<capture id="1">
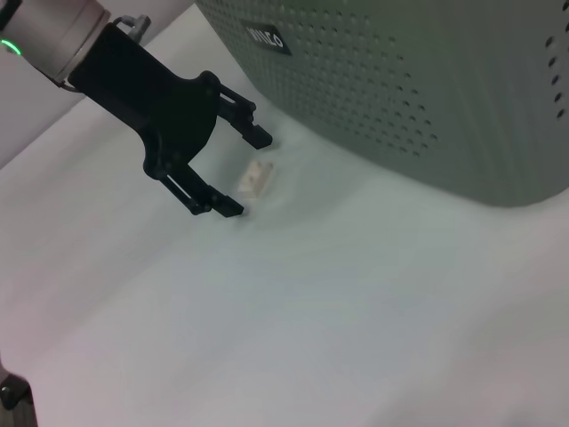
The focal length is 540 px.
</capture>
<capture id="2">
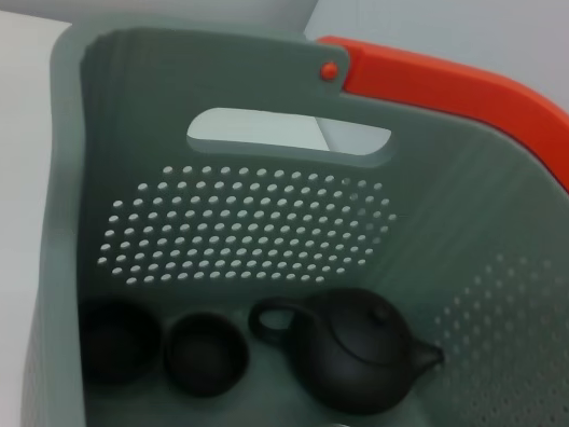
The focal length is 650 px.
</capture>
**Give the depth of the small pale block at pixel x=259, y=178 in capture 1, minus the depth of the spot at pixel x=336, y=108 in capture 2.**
5 inches

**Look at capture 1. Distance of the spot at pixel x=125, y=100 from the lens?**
About 13 inches

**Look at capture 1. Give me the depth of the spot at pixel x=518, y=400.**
About 9 inches

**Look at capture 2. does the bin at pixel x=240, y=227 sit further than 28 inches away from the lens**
No

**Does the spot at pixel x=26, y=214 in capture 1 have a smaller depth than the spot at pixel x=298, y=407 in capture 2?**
No

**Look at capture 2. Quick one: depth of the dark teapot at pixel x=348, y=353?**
About 14 inches

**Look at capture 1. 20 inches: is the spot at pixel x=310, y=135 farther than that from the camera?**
No

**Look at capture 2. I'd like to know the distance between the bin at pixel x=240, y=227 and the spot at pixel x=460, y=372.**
About 6 inches

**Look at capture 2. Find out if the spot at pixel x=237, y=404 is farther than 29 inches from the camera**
No

